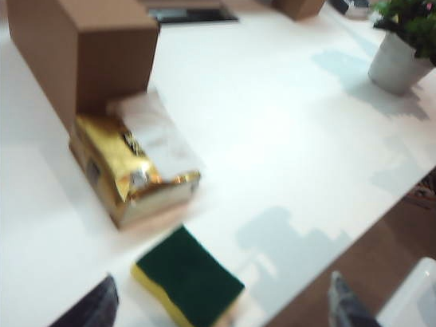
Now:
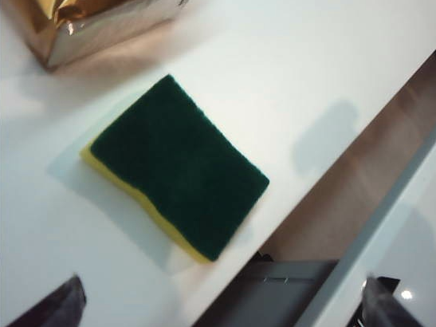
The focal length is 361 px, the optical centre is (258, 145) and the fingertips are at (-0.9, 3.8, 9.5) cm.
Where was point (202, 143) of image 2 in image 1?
[201, 263]
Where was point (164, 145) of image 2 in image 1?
[177, 263]
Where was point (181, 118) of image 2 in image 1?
[188, 248]
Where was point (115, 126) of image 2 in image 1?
[151, 252]
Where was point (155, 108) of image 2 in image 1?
[174, 243]
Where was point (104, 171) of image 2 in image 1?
[142, 277]
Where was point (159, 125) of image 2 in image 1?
[176, 252]
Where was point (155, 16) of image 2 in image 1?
[176, 198]
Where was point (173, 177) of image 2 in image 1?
[181, 281]
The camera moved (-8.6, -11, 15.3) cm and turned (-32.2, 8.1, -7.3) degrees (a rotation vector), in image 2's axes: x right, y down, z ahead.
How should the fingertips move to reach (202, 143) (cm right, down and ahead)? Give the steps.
Match in image 1: (201, 263)
Lens distortion: small
Corrected for the turn = (201, 263) rotated by (32.2, -8.1, 7.3) degrees = (146, 43)
Shift in y = 43 - 143 = -100 px
Pixels from centre = 43 - 145 = -102 px
Depth = (focal length × move down - pixels from centre × move ahead) / shift = (361 × (-11) - (-102) × 15.3) / (-100) = (-3971 - (-1560.6)) / (-100) = -2410.4 / (-100) = 24.1 cm
Right of the camera = (x - centre x) × depth / focal length = (202 - 258) × 24.1 / 361 = -3.7 cm
Down from the camera = (y - centre y) × depth / focal length = (143 - 145) × 24.1 / 361 = -0.1 cm
From the fingertips = (right, down, depth) - fingertips = (-3.7, -0.1, 24.1) - (-0.9, 3.8, 9.5) = (-2.8, -3.9, 14.6) cm
Between the fingers? no
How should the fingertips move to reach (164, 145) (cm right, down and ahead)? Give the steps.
Match in image 1: (177, 263)
Lens distortion: small
Corrected for the turn = (177, 263) rotated by (32.2, -8.1, 7.3) degrees = (120, 40)
Shift in y = 40 - 145 = -105 px
Pixels from centre = 40 - 145 = -105 px
Depth = (focal length × move down - pixels from centre × move ahead) / shift = (361 × (-11) - (-105) × 15.3) / (-105) = (-3971 - (-1606.5)) / (-105) = -2364.5 / (-105) = 22.5 cm
Right of the camera = (x - centre x) × depth / focal length = (164 - 258) × 22.5 / 361 = -5.9 cm
Down from the camera = (y - centre y) × depth / focal length = (145 - 145) × 22.5 / 361 = 0.0 cm
From the fingertips = (right, down, depth) - fingertips = (-5.9, 0.0, 22.5) - (-0.9, 3.8, 9.5) = (-5.0, -3.8, 13.0) cm
Between the fingers? no
